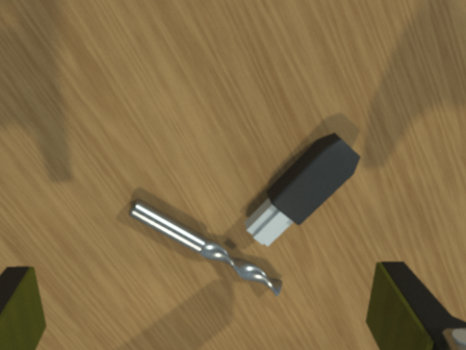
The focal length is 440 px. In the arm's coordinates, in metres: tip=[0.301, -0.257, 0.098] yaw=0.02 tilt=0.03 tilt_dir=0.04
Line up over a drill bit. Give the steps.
Drill bit: at (199, 243)
Spot straight below the gripper: (201, 222)
Gap right in the image ≈ -0.001 m
Gap up in the image ≈ -0.005 m
Image right, in the arm's axes = (cos(yaw), sin(yaw)) = (cos(0.02), sin(0.02)) = (1.000, 0.020)
Image up, in the arm's axes = (-sin(yaw), cos(yaw)) = (-0.020, 1.000)
Move = gap right × image right + gap up × image up = -0.001 × (1.000, 0.020) + (-0.005) × (-0.020, 1.000) = (-0.001, -0.005) m
Target = tip + move = (0.301, -0.257) + (-0.001, -0.005) = (0.300, -0.262) m
Distance to move = √((-0.001)² + (-0.005)²) = 0.005 m
Lined up to begin with (within 0.02 m)? 0.005 < 0.02, so yes
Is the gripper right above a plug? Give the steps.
Plug: at (304, 188)
Spot straight below the gripper: (201, 222)
Gap right in the image ≈ 0.038 m
Gap up in the image ≈ 0.019 m
Image right, in the arm's axes = (cos(yaw), sin(yaw)) = (cos(0.02), sin(0.02)) = (1.000, 0.020)
Image up, in the arm's axes = (-sin(yaw), cos(yaw)) = (-0.020, 1.000)
Move = gap right × image right + gap up × image up = 0.038 × (1.000, 0.020) + 0.019 × (-0.020, 1.000) = (0.038, 0.020) m
Target = tip + move = (0.301, -0.257) + (0.038, 0.020) = (0.339, -0.237) m
Distance to move = √(0.038² + 0.020²) = 0.043 m
Lined up (within 0.02 m)? 0.043 ≥ 0.02, so no
